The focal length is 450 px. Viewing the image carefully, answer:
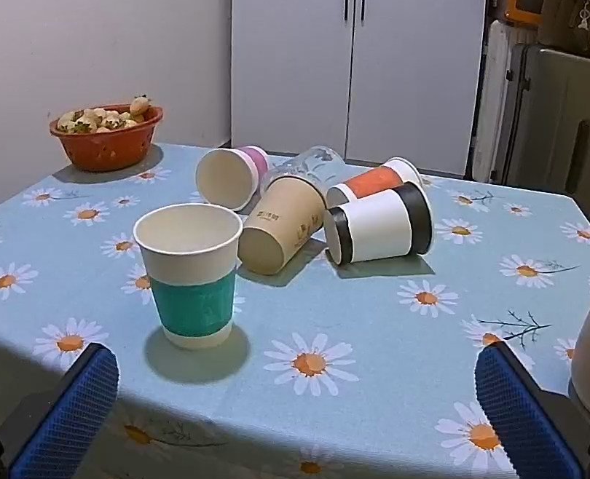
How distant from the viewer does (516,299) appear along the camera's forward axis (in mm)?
382

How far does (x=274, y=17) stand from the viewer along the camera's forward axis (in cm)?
162.8

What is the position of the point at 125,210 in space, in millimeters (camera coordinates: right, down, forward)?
(-207, -34, 520)

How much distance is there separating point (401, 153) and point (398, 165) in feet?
4.391

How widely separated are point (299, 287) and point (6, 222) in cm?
38.3

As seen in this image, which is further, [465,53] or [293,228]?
[465,53]

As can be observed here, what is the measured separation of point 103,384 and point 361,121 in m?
1.745

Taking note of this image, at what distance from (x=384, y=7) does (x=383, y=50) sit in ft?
0.561

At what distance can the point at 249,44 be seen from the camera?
1704 millimetres

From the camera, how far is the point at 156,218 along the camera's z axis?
1.035ft

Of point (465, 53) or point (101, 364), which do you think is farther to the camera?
point (465, 53)

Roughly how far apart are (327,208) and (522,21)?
1199 mm

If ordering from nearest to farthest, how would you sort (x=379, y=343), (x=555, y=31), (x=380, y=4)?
(x=379, y=343)
(x=555, y=31)
(x=380, y=4)

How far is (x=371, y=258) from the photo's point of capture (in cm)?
42.3

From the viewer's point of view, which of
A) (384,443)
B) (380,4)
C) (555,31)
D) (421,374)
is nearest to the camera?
(384,443)

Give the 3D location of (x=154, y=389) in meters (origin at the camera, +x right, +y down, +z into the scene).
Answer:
(-0.095, 0.102, 0.283)

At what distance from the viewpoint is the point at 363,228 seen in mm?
403

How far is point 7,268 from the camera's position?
0.396m

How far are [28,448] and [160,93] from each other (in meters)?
1.455

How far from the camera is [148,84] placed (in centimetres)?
128.6

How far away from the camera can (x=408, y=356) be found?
321mm

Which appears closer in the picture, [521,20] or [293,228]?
[293,228]

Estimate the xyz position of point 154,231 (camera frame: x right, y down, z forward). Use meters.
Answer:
(-0.101, -0.005, 0.310)
